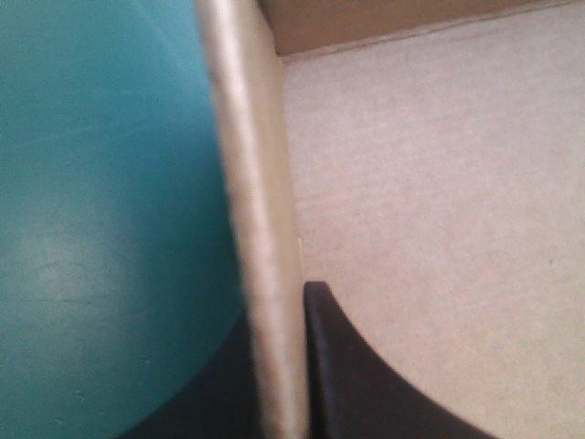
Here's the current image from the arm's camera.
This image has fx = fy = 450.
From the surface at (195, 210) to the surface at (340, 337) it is 9.6 centimetres.
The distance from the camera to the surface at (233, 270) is 17.3 centimetres.
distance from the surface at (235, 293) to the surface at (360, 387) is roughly 10.9 centimetres
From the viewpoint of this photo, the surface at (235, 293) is 17.5 centimetres away.
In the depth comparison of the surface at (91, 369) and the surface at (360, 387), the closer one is the surface at (360, 387).
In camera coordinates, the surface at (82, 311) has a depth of 17.1 centimetres.
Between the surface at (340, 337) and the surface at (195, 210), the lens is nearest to the surface at (340, 337).
